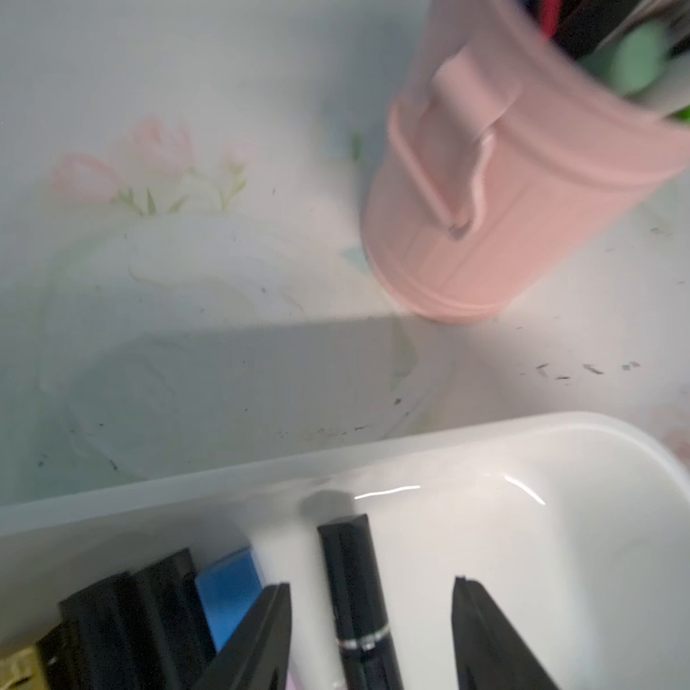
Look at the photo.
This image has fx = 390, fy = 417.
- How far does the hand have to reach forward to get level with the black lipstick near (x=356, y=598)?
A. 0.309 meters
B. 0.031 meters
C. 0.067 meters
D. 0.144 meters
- B. 0.031 meters
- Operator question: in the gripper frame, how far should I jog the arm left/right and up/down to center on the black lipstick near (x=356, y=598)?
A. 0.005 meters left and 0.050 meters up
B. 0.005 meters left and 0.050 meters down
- B. 0.005 meters left and 0.050 meters down
